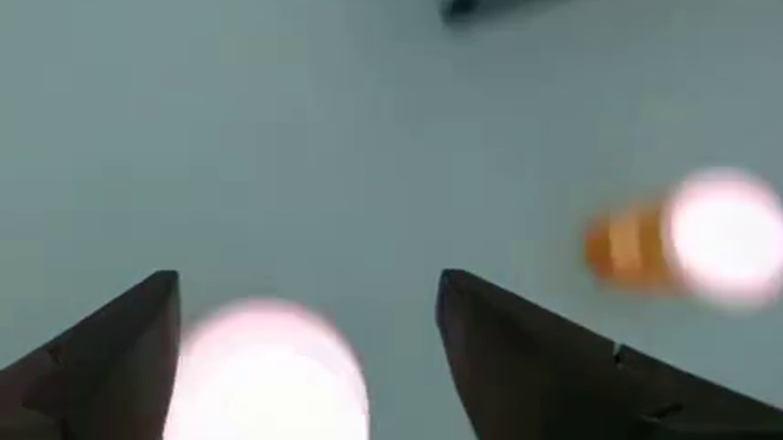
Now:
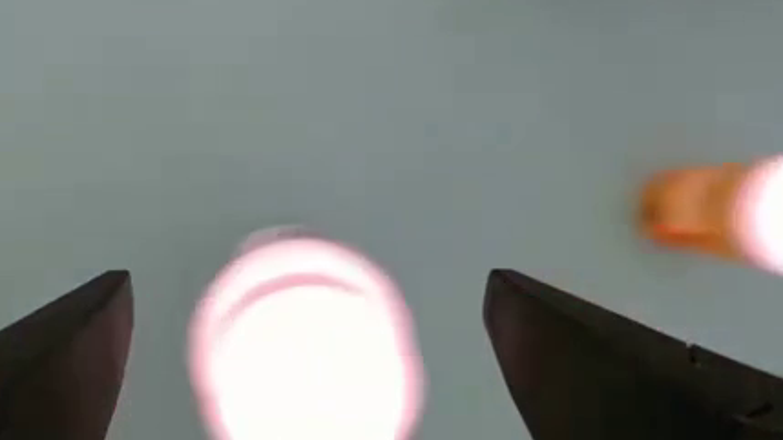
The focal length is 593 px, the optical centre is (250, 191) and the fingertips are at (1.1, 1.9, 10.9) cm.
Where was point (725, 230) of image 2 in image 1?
[662, 258]
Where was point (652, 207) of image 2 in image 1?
[598, 246]
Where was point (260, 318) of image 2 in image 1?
[223, 379]
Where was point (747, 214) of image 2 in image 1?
[675, 237]
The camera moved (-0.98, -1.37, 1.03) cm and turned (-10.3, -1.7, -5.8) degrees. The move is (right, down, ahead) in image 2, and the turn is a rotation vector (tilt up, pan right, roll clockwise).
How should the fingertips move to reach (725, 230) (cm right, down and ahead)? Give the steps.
Same point in image 1: (662, 258)
Lens distortion: small
With the camera's turn undone = (662, 258) rotated by (10.3, 1.7, 5.8) degrees = (680, 194)
Shift in x = 680 − 725 = -45 px
Pixels from centre = 680 − 250 = 430 px
Depth = (focal length × move right − pixels from centre × move ahead) / shift = (593 × (-0.98) − 430 × 1.03) / (-45) = (-581.14 − 442.9) / (-45) = -1024.04 / (-45) = 22.8 cm
Right of the camera ≈ 18.5 cm
Down from the camera ≈ 1.5 cm
Offset = (right, down, depth) − fingertips = (18.5, 1.5, 22.8) − (1.1, 1.9, 10.9) = (17.4, -0.4, 11.9) cm
Between the fingers? no
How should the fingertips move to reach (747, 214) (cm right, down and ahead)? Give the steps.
Same point in image 1: (675, 237)
Lens distortion: small
With the camera's turn undone = (675, 237) rotated by (10.3, 1.7, 5.8) degrees = (699, 175)
Shift in x = 699 − 747 = -48 px
Pixels from centre = 699 − 250 = 449 px
Depth = (focal length × move right − pixels from centre × move ahead) / shift = (593 × (-0.98) − 449 × 1.03) / (-48) = (-581.14 − 462.47) / (-48) = -1043.61 / (-48) = 21.7 cm
Right of the camera ≈ 18.5 cm
Down from the camera ≈ 0.9 cm
Offset = (right, down, depth) − fingertips = (18.5, 0.9, 21.7) − (1.1, 1.9, 10.9) = (17.4, -1.0, 10.8) cm
Between the fingers? no
